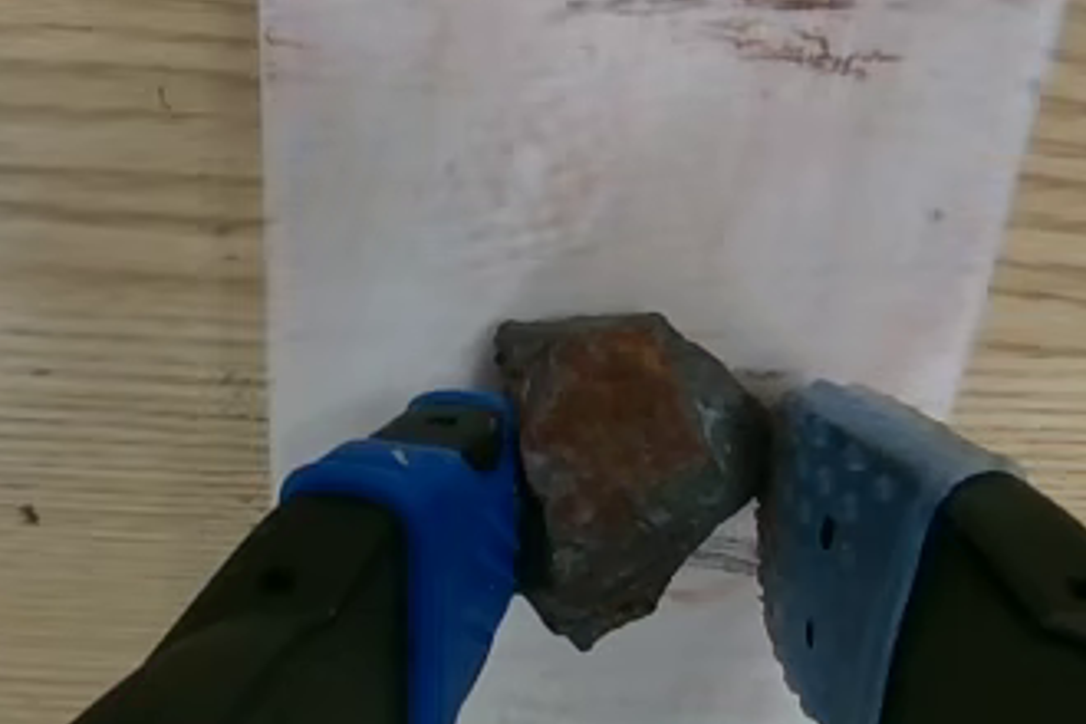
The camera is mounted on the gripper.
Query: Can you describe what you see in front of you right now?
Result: A rough, angular rock with a rusty patch on a dark grey surface sits between my two blue-padded gripper fingers. Beneath it is a flat whitish surface with reddish-brown and dark marks on it. Pale wood grain shows on both sides.
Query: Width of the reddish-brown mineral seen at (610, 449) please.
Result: Around 2.4 centimeters.
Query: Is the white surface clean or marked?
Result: It is marked with reddish-brown and dark streaks and smudges.
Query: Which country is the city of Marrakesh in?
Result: Marrakesh is in Morocco.
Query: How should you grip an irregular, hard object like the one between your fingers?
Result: Firmly, across its steadiest sides.
